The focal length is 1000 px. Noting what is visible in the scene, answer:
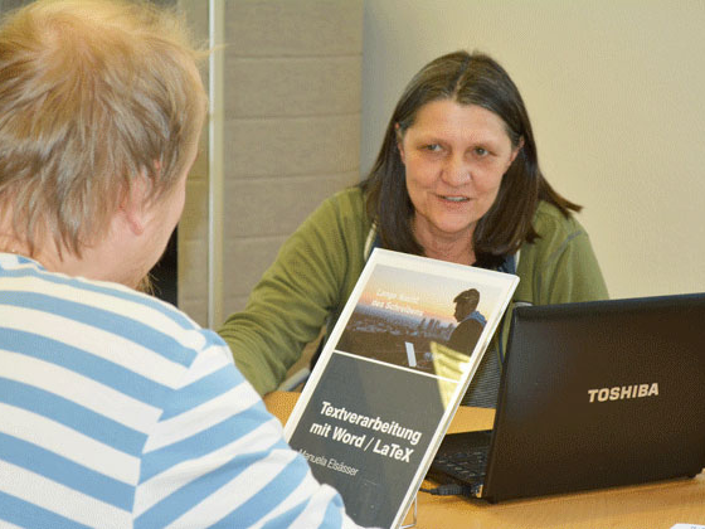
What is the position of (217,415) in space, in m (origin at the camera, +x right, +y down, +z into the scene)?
(-0.10, 0.11, 0.76)

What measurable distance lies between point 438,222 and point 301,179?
1585 mm

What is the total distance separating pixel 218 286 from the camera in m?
3.47

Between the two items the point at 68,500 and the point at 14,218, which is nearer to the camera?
the point at 68,500

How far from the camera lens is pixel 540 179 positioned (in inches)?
86.2

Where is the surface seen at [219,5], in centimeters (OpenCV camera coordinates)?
(-43, -84, 323)

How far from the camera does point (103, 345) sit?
0.76m

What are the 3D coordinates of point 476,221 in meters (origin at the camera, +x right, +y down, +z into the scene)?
(0.27, -0.09, 2.13)

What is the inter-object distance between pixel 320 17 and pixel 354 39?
0.64 ft

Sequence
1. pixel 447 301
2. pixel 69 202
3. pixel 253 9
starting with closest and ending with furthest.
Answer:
pixel 69 202 < pixel 447 301 < pixel 253 9

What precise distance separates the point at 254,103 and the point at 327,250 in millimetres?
1443

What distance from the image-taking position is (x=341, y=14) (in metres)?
3.60

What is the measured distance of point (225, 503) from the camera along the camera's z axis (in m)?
0.76

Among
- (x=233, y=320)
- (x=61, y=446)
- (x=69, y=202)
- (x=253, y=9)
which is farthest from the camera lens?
(x=253, y=9)

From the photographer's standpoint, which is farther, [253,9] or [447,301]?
[253,9]

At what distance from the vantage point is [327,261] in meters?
2.13

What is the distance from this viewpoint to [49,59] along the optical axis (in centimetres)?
89

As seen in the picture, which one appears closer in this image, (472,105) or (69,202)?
(69,202)

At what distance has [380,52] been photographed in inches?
151

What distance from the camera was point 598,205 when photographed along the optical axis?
11.2 feet

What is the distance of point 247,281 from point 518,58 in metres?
1.24

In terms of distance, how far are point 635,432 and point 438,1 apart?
2.55m

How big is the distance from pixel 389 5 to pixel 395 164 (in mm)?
1768
